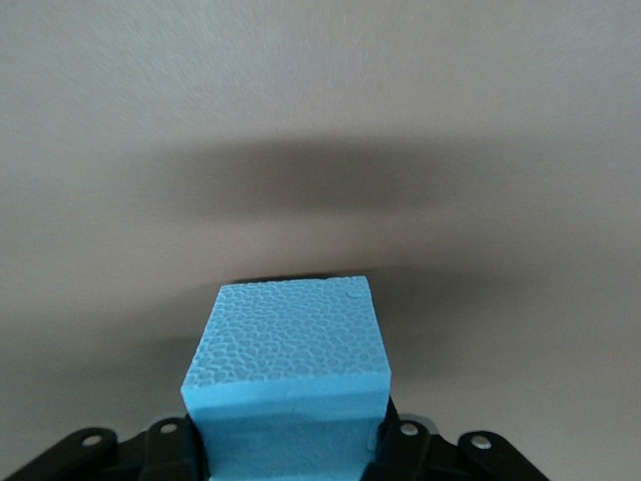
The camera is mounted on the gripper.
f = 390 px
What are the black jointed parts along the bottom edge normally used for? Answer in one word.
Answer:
Gripping
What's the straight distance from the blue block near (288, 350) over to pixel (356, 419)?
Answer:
Somewhere around 30 mm.
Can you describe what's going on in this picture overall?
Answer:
A light blue block with a pebbly textured top sits between two black gripper fingers at the bottom of the view. Behind it is a plain greyish-beige surface with soft, dark shadows across it. Nothing else is clearly in view.
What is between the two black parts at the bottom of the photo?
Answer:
A light blue block is between the two black parts.
